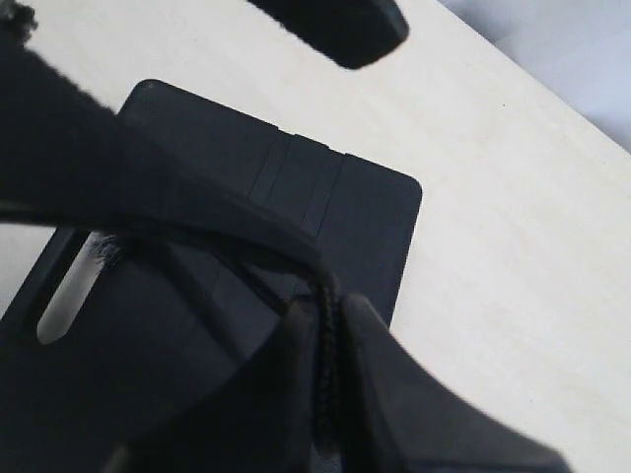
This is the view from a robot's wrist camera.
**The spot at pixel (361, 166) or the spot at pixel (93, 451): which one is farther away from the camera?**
the spot at pixel (361, 166)

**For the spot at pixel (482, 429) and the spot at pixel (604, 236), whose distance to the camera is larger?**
the spot at pixel (604, 236)

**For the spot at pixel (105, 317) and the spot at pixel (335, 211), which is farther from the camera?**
the spot at pixel (335, 211)

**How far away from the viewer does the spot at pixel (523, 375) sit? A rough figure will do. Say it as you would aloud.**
thirty-seven centimetres

